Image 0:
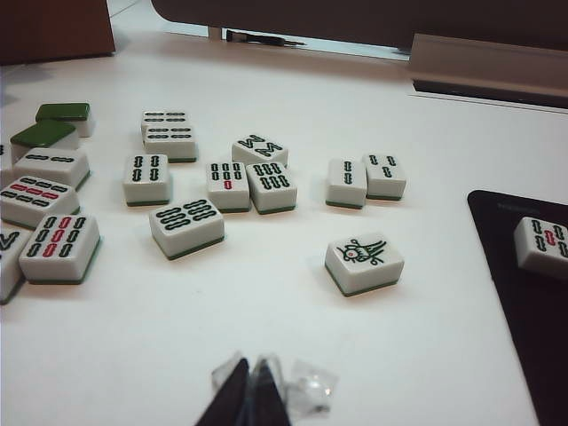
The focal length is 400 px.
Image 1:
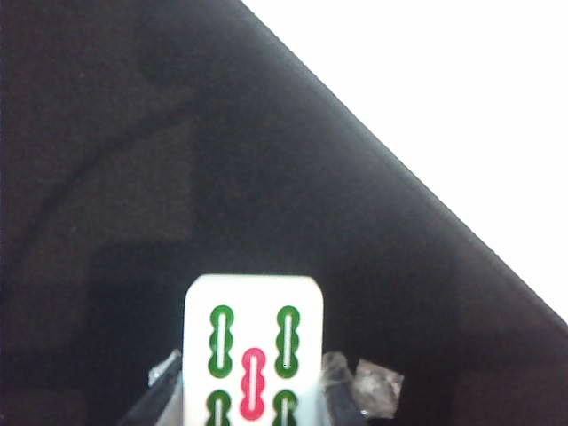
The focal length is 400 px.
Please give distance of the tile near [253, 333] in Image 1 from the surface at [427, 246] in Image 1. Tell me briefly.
roughly 0.058 m
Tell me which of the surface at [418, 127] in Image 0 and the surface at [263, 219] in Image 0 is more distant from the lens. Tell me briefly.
That's the surface at [418, 127] in Image 0.
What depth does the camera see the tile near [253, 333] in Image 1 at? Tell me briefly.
I'd say 0.096 m.
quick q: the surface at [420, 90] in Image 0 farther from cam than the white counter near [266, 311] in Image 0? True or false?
true
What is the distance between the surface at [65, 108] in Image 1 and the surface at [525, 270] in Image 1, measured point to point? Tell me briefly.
It's about 0.143 m.
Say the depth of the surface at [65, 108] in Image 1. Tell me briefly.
0.110 m.
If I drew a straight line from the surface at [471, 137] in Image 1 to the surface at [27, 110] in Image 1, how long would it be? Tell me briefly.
0.127 m or so.
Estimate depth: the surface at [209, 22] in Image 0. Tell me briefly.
Depth: 0.665 m.
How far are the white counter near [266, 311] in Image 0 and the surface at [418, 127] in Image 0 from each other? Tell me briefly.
Approximately 0.328 m.
